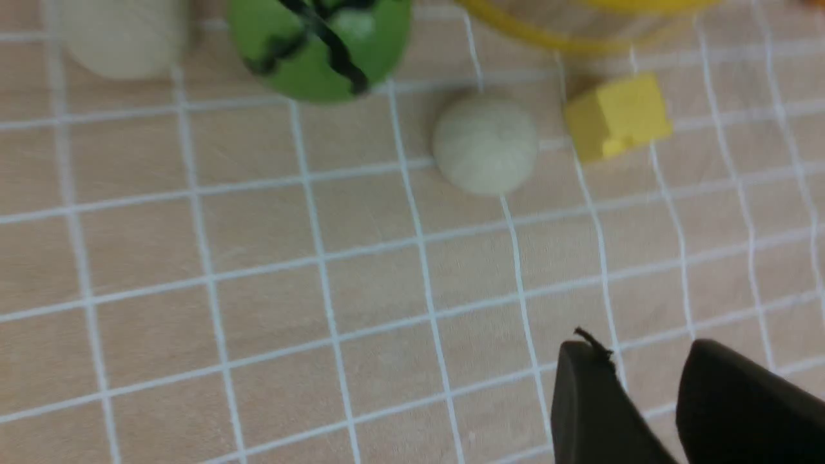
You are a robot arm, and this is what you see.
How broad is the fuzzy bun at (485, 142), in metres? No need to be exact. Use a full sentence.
Width-wise, the fuzzy bun at (485, 142) comes in at 0.05 metres.
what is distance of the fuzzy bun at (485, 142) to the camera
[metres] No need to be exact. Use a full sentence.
The estimated depth of the fuzzy bun at (485, 142) from the camera is 0.26 metres.
